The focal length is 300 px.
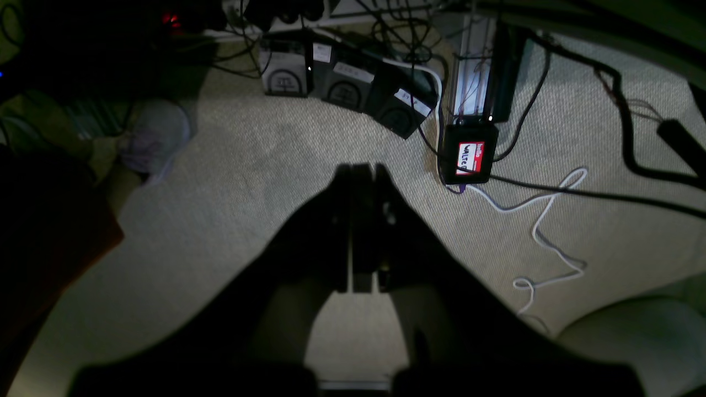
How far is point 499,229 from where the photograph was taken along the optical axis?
1.477 ft

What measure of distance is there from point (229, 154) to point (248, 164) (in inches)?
1.12

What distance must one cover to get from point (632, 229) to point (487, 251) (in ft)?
0.674

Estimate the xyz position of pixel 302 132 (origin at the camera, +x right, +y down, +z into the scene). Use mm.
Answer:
(-73, -89, 388)

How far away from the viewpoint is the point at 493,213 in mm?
437

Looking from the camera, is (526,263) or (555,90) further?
(526,263)

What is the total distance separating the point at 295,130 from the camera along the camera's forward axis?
1.271 feet

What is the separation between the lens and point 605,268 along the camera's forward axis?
479 mm

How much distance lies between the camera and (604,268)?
1.571ft

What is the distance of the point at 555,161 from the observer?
0.391 metres

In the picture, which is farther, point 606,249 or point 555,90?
point 606,249

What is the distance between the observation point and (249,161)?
415mm

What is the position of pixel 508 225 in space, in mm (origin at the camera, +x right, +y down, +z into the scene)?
(223, 35, 445)

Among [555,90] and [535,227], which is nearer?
[555,90]

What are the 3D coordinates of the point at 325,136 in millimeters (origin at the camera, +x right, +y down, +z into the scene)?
(-44, -84, 389)

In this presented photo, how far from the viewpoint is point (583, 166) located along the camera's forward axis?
0.392 meters

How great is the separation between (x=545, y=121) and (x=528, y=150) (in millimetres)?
41

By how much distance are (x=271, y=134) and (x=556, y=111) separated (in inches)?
13.97

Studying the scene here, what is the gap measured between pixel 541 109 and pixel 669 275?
378mm

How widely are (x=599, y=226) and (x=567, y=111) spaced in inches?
7.74

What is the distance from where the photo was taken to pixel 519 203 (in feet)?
1.400
